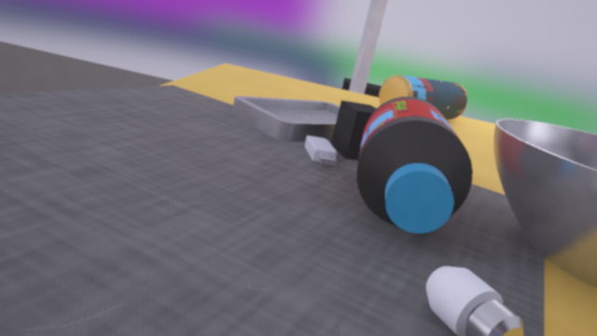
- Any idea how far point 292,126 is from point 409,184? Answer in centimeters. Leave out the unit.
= 18
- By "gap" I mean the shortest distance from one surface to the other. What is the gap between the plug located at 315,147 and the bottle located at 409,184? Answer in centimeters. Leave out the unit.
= 2
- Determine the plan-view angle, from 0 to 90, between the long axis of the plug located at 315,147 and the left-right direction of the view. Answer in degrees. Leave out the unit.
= 80
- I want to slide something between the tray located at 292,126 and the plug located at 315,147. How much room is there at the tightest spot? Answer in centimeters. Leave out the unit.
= 1
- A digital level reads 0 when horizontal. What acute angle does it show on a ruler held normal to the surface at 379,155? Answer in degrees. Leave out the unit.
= 20
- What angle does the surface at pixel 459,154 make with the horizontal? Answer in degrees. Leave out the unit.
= 52
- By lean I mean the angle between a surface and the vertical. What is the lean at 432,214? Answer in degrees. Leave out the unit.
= 0
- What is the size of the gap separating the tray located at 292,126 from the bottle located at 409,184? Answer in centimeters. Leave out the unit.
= 6
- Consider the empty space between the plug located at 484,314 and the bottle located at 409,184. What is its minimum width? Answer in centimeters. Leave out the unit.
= 3
